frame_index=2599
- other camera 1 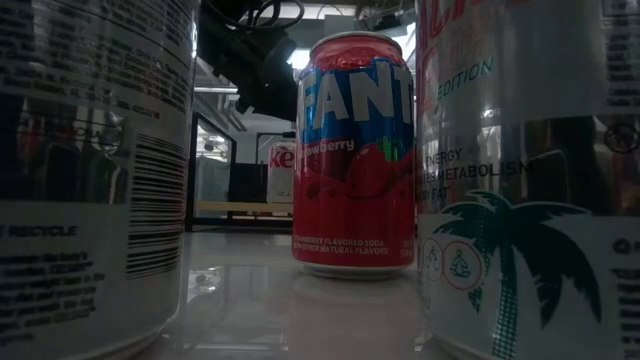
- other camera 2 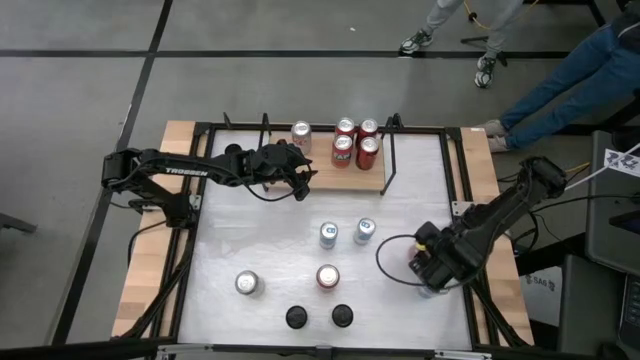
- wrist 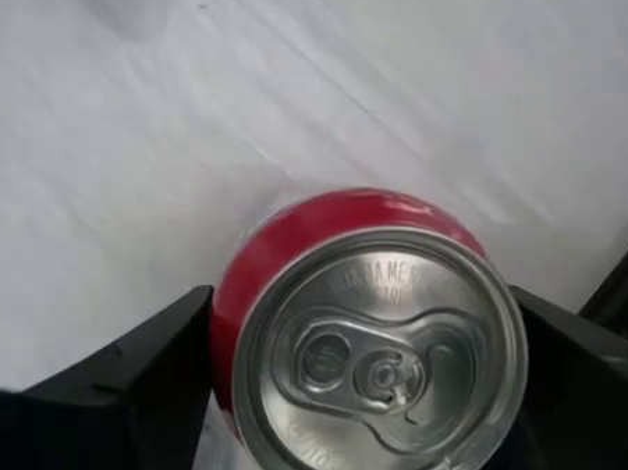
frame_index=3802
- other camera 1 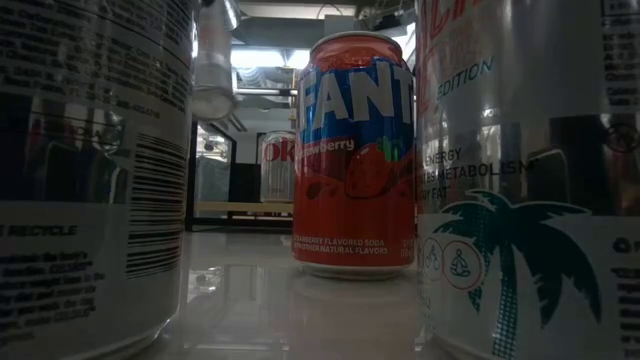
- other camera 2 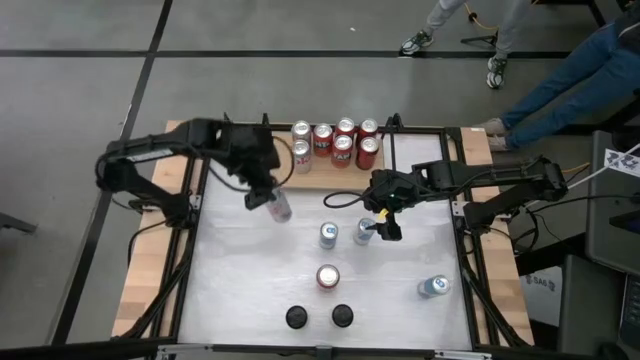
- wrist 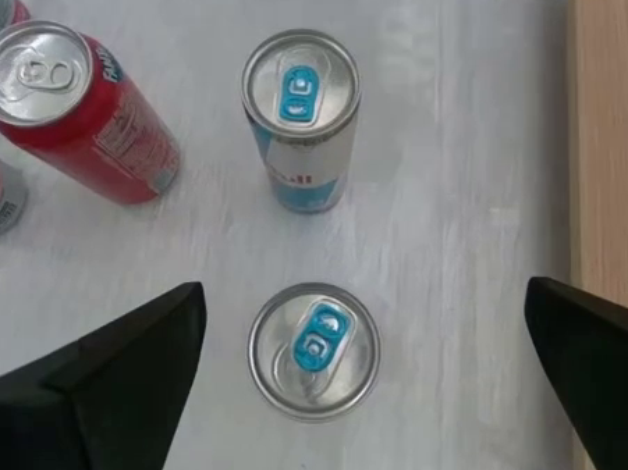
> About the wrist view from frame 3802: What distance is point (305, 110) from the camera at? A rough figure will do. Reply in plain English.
Relative to the camera, point (305, 110) sits at a depth of 0.19 m.
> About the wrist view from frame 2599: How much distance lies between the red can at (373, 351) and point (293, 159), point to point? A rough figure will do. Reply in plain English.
Measured point to point, the red can at (373, 351) and point (293, 159) are 0.13 m apart.
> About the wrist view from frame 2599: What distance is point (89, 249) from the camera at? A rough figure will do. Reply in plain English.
The distance from the camera to point (89, 249) comes out to 0.20 m.
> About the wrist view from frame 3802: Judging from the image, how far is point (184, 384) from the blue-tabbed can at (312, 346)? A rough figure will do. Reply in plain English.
The distance of point (184, 384) from the blue-tabbed can at (312, 346) is about 0.08 m.
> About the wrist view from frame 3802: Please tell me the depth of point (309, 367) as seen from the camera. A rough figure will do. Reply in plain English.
The camera is separated from point (309, 367) by 0.17 m.
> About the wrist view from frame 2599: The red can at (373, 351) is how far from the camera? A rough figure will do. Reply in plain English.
The red can at (373, 351) has a depth from the camera of 0.08 m.
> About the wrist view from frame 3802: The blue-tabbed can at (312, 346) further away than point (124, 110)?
no
